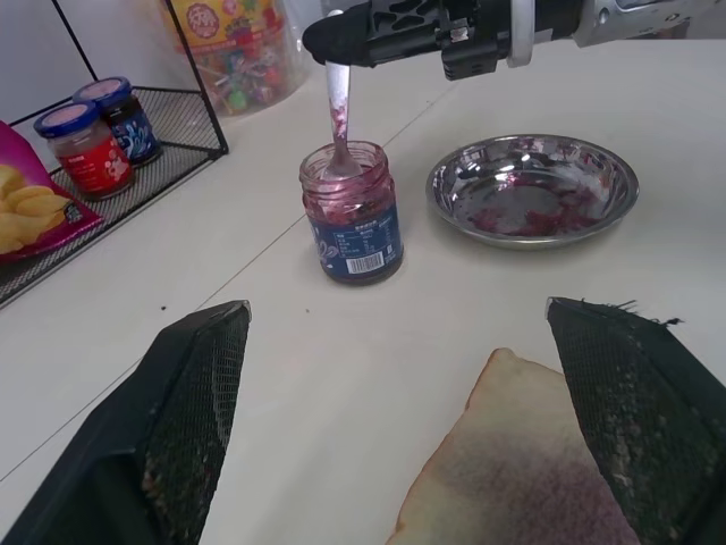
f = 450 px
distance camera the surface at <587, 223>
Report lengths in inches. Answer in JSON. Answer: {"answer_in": 12.1}
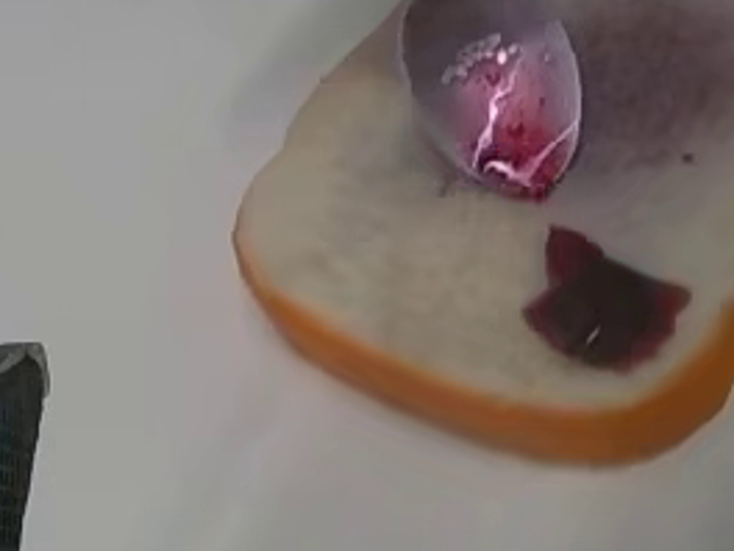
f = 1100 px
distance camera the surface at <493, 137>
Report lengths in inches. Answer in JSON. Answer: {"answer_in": 7.5}
